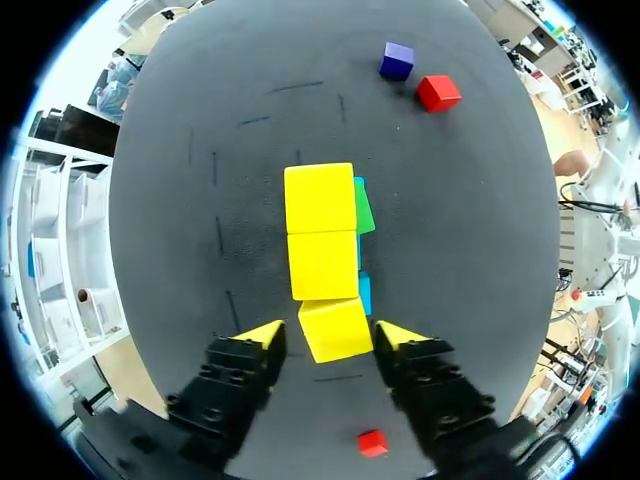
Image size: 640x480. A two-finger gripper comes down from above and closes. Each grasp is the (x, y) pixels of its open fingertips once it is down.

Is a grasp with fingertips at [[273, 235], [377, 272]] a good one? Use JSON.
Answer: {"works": true}

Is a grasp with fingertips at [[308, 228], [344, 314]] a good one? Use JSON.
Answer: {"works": false, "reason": "too_narrow"}

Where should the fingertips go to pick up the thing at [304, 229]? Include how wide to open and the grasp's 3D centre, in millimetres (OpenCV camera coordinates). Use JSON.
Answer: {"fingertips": [[280, 266], [371, 256]], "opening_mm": 53, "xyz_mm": [-2, 10, 120]}

